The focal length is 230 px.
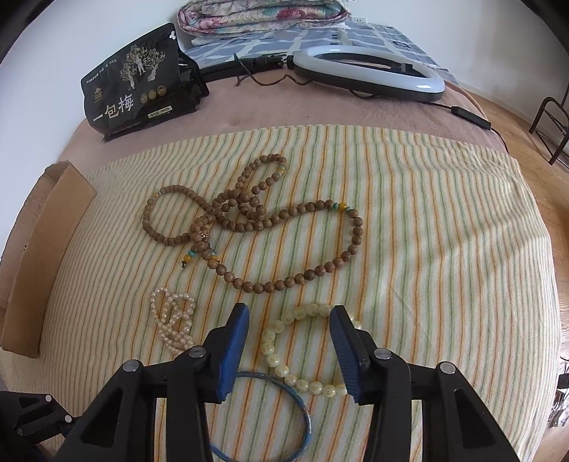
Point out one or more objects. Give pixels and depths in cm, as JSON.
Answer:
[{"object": "striped cloth", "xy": [452, 259], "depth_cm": 12.8}]

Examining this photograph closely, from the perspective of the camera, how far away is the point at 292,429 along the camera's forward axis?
0.093 m

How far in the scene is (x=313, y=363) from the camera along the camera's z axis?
0.368ft

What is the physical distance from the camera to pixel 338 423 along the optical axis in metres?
0.091

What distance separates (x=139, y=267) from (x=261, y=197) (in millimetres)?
114

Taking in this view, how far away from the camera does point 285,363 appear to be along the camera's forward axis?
0.114 meters

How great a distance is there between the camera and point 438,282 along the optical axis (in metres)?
0.123

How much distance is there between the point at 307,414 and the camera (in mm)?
95

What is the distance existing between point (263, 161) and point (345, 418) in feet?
0.654

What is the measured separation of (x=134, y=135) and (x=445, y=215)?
42.3 centimetres

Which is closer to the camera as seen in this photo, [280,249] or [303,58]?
[280,249]

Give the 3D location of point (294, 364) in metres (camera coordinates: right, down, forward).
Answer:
(0.006, 0.075, 0.113)

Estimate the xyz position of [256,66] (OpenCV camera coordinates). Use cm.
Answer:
(-4.9, -29.2, 32.8)

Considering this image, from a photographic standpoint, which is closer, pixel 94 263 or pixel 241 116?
pixel 94 263

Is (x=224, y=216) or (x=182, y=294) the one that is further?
(x=224, y=216)

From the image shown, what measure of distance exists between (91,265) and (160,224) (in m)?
0.096

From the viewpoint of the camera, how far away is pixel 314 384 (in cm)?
10.4

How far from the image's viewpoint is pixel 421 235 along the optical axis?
14.0 cm
